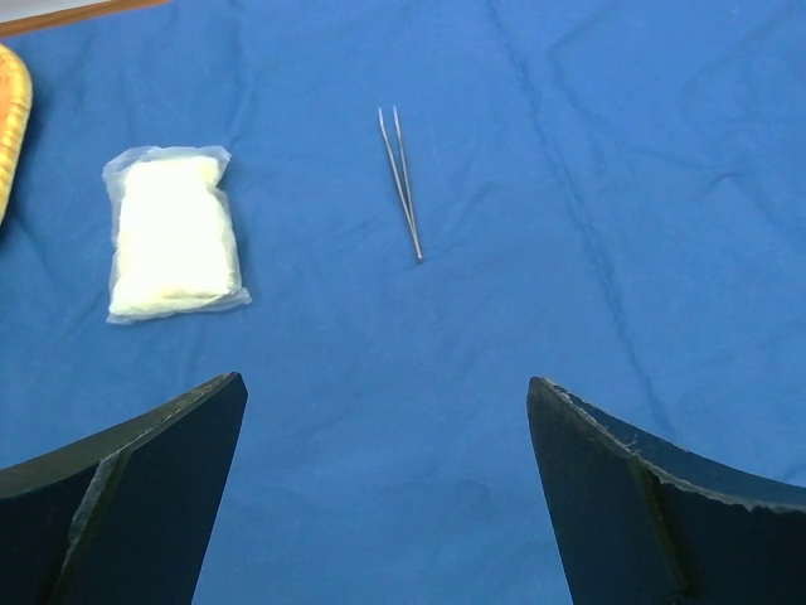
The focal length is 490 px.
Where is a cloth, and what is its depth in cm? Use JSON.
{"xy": [606, 151], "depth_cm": 35.0}
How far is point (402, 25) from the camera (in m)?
0.381
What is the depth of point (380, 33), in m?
0.380
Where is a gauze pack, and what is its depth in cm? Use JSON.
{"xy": [174, 264], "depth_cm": 30.8}
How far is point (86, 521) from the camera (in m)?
0.075
